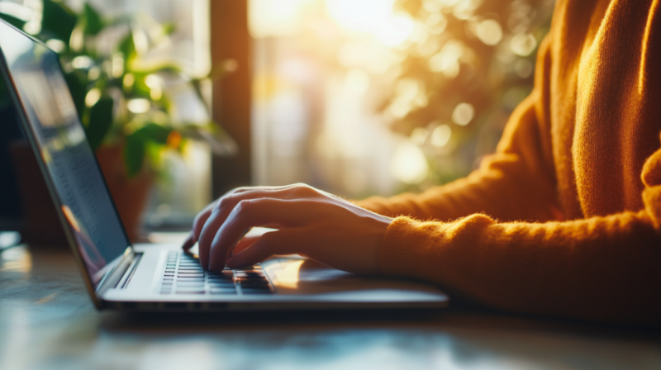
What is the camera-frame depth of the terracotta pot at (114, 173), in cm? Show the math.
Edge pixels: (17, 179), (152, 179)
Actual size parallel to the image plane ~ 31.9 cm
Size in pixels = 152 - 17 = 135 px
Focal length ~ 430 px
Depth = focal length * actual size / size in pixels = 430 * 31.9 / 135 = 101.6 cm
